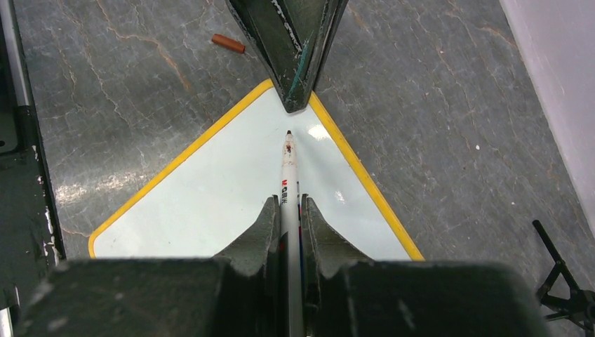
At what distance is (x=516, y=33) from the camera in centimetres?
50.9

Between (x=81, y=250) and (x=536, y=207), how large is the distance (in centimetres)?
61.1

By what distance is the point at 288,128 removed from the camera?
199 millimetres

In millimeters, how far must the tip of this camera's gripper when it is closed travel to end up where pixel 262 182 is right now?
70

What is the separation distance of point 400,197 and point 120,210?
0.331 m

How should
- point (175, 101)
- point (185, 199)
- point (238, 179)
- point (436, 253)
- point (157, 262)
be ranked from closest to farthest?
1. point (157, 262)
2. point (238, 179)
3. point (185, 199)
4. point (175, 101)
5. point (436, 253)

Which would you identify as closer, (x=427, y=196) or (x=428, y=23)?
(x=427, y=196)

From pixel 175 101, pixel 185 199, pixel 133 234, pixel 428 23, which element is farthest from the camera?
pixel 428 23

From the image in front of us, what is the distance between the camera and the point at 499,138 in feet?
1.522

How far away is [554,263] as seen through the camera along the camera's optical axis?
1.460 feet

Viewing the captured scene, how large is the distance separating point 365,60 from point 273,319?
433 millimetres

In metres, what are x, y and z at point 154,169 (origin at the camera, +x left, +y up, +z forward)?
(0.166, 0.000, 0.353)

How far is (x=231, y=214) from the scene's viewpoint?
23.2 centimetres

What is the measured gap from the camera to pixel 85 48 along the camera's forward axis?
36.0 cm

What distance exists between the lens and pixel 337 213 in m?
0.201

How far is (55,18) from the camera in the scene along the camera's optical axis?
0.358 m

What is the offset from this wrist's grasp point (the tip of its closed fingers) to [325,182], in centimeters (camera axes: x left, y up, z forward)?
(-2.1, 0.9, 5.0)

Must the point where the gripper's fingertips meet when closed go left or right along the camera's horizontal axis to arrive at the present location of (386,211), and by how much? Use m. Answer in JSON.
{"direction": "right", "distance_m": 0.057}

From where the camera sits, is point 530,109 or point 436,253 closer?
point 436,253

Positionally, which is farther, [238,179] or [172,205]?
[172,205]

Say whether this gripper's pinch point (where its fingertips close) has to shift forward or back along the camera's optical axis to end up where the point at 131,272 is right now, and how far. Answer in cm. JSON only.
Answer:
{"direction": "back", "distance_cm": 11.6}

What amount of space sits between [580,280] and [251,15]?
59.0 cm

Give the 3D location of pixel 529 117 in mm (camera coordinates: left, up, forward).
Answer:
(-375, 84, 483)

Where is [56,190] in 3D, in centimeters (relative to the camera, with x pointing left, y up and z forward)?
(26.1, -2.3, 32.8)

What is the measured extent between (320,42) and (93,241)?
284 mm

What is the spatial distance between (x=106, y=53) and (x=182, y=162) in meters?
0.234

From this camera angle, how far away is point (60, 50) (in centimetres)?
35.4
